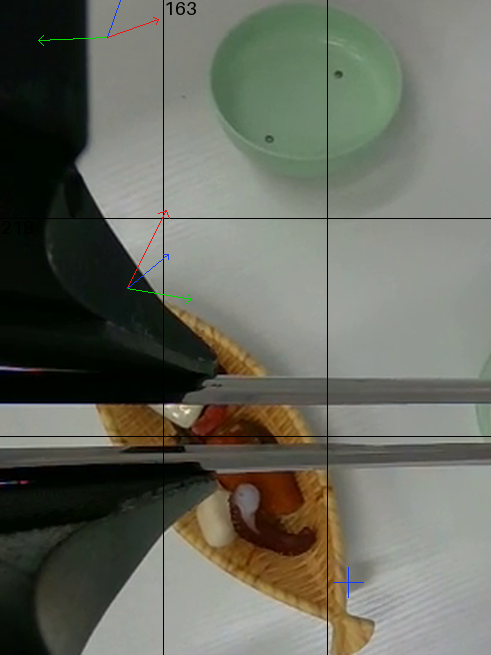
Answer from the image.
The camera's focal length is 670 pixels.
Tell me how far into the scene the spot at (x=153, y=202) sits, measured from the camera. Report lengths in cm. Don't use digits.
forty-six centimetres
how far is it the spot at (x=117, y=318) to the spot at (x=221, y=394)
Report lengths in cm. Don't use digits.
five centimetres
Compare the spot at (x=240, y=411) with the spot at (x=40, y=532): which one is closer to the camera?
the spot at (x=40, y=532)
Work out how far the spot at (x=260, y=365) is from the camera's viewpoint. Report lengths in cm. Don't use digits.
forty-one centimetres
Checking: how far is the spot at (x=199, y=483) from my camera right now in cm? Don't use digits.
thirteen centimetres
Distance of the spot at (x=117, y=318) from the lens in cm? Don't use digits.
nine centimetres
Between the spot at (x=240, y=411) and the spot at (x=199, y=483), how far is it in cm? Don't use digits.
twenty-nine centimetres
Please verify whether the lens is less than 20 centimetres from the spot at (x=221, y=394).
yes
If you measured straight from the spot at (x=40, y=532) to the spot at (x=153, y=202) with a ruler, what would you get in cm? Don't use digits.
forty-one centimetres
